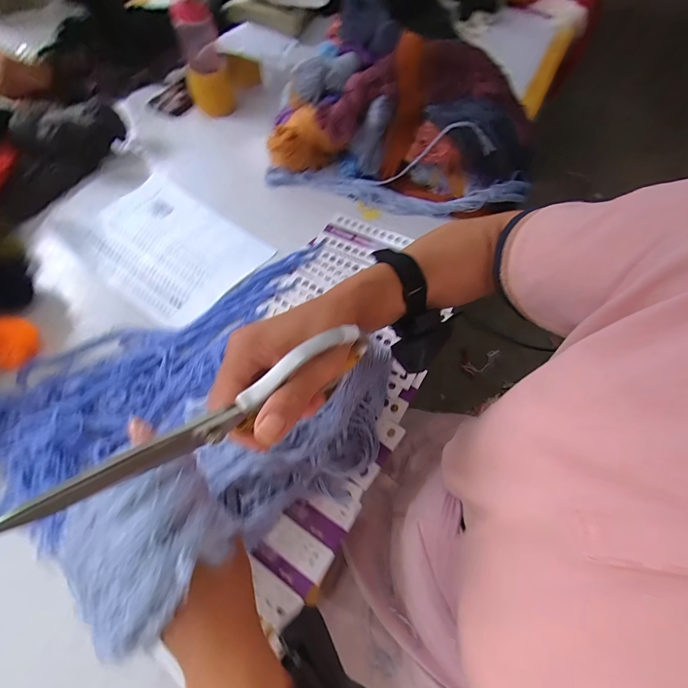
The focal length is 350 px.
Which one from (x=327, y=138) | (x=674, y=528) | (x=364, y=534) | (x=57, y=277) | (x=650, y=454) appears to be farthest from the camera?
(x=327, y=138)

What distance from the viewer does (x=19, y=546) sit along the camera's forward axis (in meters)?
0.36

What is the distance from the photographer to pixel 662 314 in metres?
0.19

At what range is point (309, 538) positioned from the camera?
36.4 centimetres

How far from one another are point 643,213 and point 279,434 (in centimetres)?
26.6

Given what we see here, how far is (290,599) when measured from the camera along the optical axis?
0.34 meters

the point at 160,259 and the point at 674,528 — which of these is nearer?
the point at 674,528

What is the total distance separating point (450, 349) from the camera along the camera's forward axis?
1.26 metres

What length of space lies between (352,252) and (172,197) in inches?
13.76

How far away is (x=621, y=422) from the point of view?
7.33 inches

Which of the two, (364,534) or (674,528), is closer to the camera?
(674,528)

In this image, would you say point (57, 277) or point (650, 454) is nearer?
point (650, 454)

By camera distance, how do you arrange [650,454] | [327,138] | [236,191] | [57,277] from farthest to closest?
[236,191] → [327,138] → [57,277] → [650,454]

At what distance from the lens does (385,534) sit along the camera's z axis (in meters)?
0.46

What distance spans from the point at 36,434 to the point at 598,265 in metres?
0.56

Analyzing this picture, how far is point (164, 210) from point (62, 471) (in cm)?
44.6

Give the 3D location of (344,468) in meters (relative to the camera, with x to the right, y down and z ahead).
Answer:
(0.001, 0.141, 0.391)

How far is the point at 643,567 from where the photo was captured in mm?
148

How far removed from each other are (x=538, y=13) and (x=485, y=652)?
2812mm

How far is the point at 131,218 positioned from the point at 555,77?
1.39 metres

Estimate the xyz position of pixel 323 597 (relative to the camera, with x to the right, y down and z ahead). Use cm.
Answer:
(-2.5, 31.2, 42.6)

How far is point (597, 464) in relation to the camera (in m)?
0.19

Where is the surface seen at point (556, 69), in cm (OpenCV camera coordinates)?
(70.9, -91.6, 115.4)
